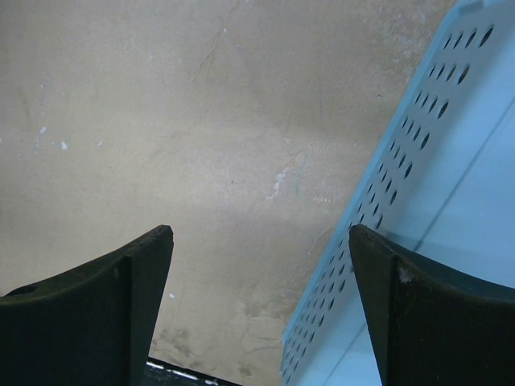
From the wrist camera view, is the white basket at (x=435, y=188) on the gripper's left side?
No
